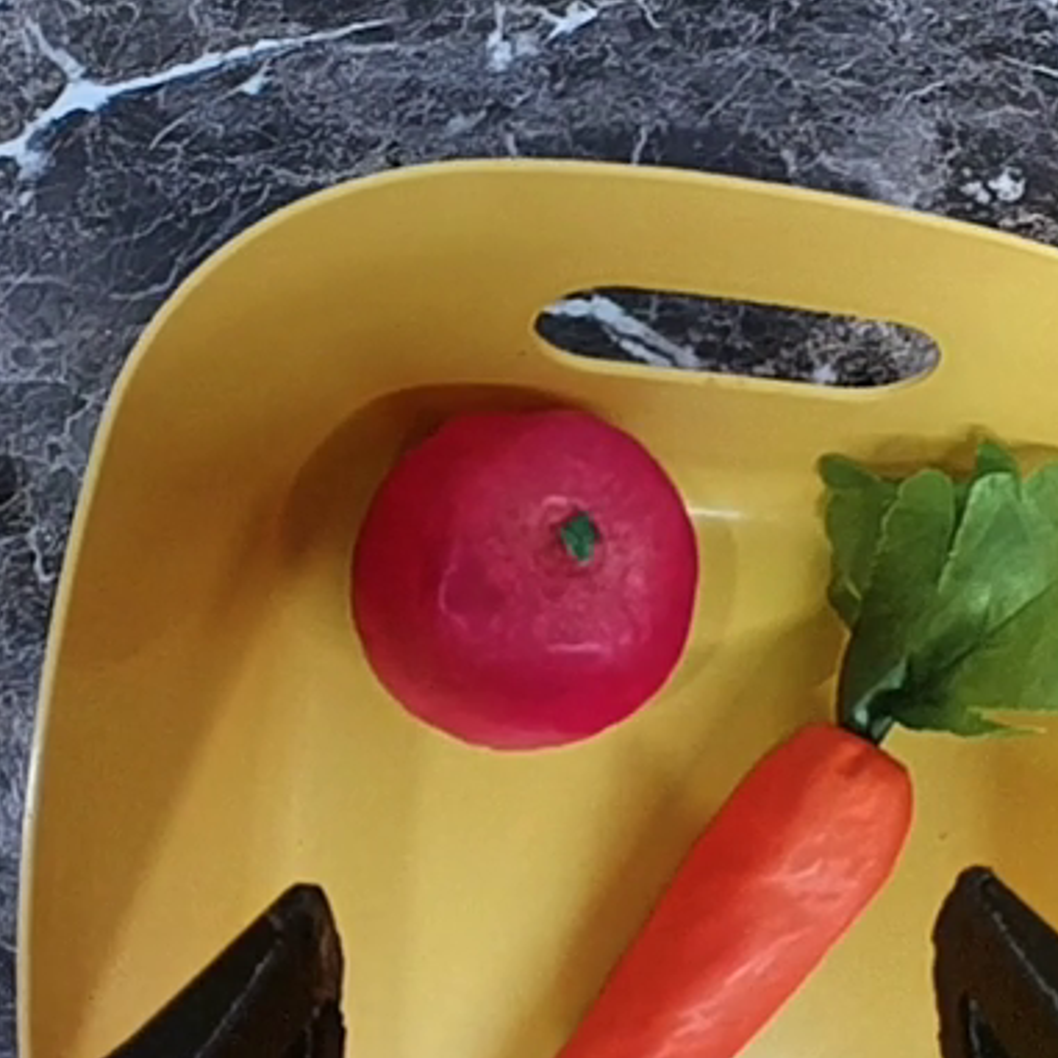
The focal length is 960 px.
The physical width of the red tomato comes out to 2.6 inches.
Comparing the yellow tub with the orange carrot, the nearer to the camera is the yellow tub.
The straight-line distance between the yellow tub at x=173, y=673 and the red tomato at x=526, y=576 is 2.6 inches.
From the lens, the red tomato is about 6.7 inches away.
